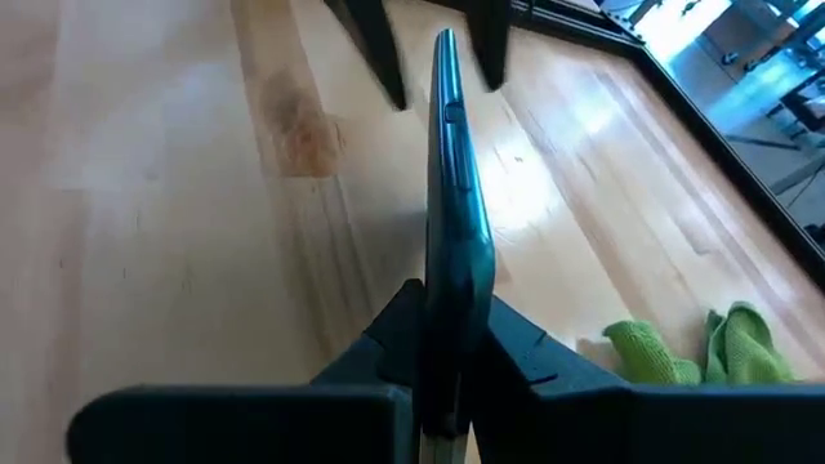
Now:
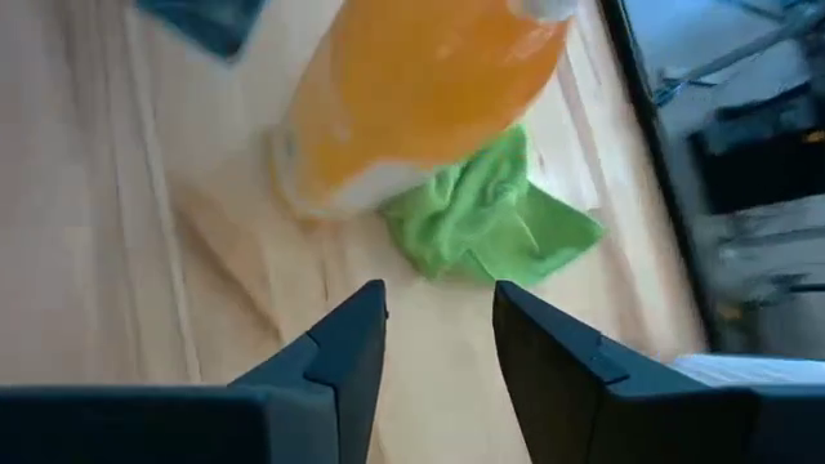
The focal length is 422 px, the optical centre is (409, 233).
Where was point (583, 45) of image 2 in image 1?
[761, 241]
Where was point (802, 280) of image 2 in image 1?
out of view
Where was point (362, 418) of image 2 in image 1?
on the gripper
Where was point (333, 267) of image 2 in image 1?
out of view
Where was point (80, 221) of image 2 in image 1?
out of view
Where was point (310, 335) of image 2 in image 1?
on the gripper
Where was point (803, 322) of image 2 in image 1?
out of view
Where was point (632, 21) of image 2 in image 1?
[792, 206]
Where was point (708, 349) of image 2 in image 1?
out of view
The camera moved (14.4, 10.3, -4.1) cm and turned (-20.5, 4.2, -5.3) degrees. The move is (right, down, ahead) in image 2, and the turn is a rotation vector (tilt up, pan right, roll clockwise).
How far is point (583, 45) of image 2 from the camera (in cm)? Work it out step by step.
Match in image 1: (761, 241)
Lens distortion: small
Without the rotation = (761, 241) rotated by (20.5, -4.2, 5.3) degrees = (730, 120)
Disparity in x = 730 - 583 = 147 px
Pixels from centre = 730 - 409 = 321 px
Depth = (focal length * move right - pixels from centre * move ahead) / disparity = (422 * 14.4 - 321 * (-4.1)) / 147 = (6076.8 - (-1316.1)) / 147 = 7392.9 / 147 = 50.3 cm
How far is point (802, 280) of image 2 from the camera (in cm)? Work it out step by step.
Match in image 1: out of view, so can't triangulate
Estimated depth ~ 259.0 cm
